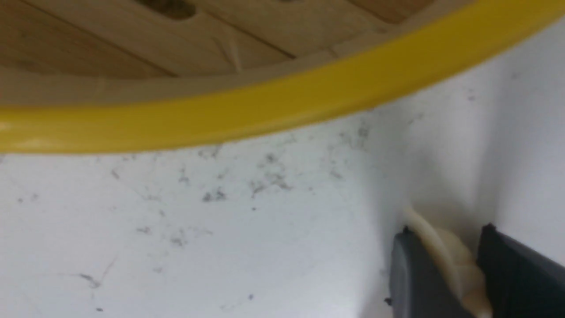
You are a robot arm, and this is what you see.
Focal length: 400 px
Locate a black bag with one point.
black bag not found
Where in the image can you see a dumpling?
x=446, y=255
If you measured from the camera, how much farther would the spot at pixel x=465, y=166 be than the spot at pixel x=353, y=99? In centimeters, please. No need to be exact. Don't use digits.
three centimetres
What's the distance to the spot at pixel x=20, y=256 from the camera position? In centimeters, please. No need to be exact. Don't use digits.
twelve centimetres
